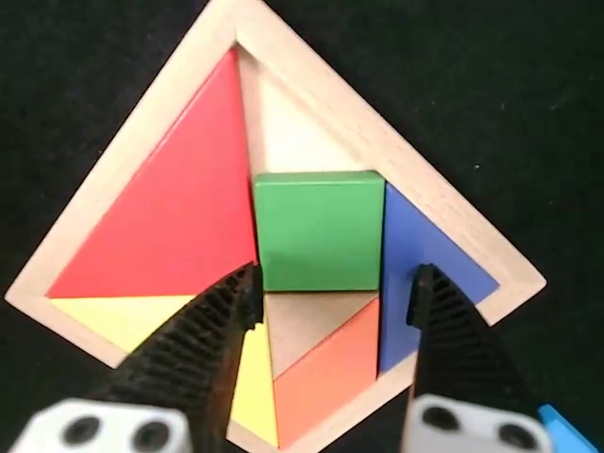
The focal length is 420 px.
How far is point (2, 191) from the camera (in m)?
0.13
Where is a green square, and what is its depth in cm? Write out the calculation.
Pixel: (317, 219)
Endpoints: (258, 231), (382, 230)
Size in the image = sqrt((382 - 258)**2 + (231 - 230)**2) = 124 px
Real size ~ 3.5 cm
Depth = focal length * real size / size in the image = 420 * 3.5 / 124 = 11.9 cm
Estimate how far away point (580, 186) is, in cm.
12.2
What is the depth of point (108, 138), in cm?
11.9
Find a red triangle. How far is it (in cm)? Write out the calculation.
Pixel: (176, 230)
Endpoints: (138, 171), (255, 259)
Size in the image = sqrt((255 - 138)**2 + (259 - 171)**2) = 146 px
Real size ~ 4.1 cm
Depth = focal length * real size / size in the image = 420 * 4.1 / 146 = 11.8 cm
